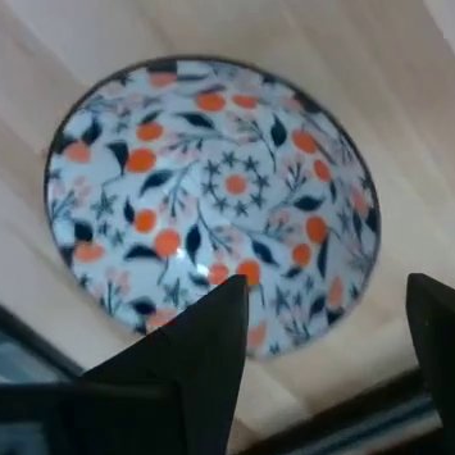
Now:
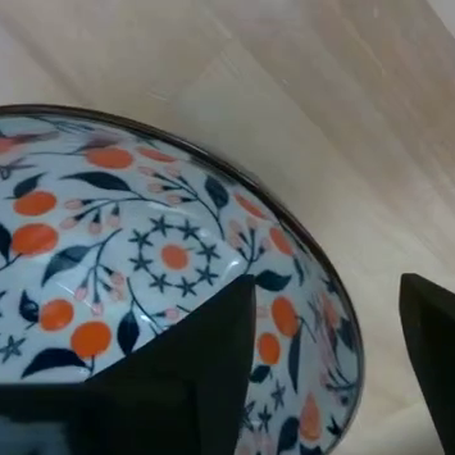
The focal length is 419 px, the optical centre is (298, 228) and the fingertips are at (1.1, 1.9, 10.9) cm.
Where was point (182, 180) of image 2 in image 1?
[254, 123]
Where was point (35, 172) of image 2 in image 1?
[159, 107]
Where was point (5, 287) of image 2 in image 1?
[118, 192]
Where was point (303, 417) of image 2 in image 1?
[329, 290]
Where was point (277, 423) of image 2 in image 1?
[308, 299]
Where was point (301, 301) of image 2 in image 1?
[331, 214]
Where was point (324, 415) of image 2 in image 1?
[347, 286]
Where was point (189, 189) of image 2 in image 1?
[257, 131]
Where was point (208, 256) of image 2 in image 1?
[261, 185]
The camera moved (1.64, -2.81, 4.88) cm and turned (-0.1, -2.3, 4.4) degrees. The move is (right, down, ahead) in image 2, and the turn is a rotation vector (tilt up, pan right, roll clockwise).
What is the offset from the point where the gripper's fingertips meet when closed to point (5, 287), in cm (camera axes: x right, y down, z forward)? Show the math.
Match in image 1: (118, 192)
Lens distortion: small
Without the rotation = (118, 192) rotated by (0.1, 2.3, -4.4) degrees = (135, 205)
Disparity in x = 135 - 5 = 130 px
Pixels from centre = 135 - 298 = -163 px
Depth = (focal length * move right - pixels from centre * move ahead) / disparity = (419 * 1.64 - (-163) * 4.88) / 130 = (687.16 - (-795.44)) / 130 = 1482.6 / 130 = 11.4 cm
Right of the camera = (x - centre x) * depth / focal length = (5 - 298) * 11.4 / 419 = -8.0 cm
Down from the camera = (y - centre y) * depth / focal length = (287 - 228) * 11.4 / 419 = 1.6 cm
From the fingertips = (right, down, depth) - fingertips = (-8.0, 1.6, 11.4) - (1.1, 1.9, 10.9) = (-9.1, -0.3, 0.5) cm
Between the fingers? no
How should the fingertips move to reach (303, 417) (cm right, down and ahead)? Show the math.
Match in image 1: (329, 290)
Lens distortion: small
Without the rotation = (329, 290) rotated by (0.1, 2.3, -4.4) degrees = (351, 286)
Disparity in y = 286 - 417 = -131 px
Pixels from centre = 286 - 228 = 58 px
Depth = (focal length * move down - pixels from centre * move ahead) / disparity = (419 * (-2.81) - 58 * 4.88) / (-131) = (-1177.39 - 283.04) / (-131) = -1460.43 / (-131) = 11.1 cm
Right of the camera = (x - centre x) * depth / focal length = (303 - 298) * 11.1 / 419 = 0.1 cm
Down from the camera = (y - centre y) * depth / focal length = (417 - 228) * 11.1 / 419 = 5.0 cm
From the fingertips = (right, down, depth) - fingertips = (0.1, 5.0, 11.1) - (1.1, 1.9, 10.9) = (-1.0, 3.1, 0.2) cm
Between the fingers? no
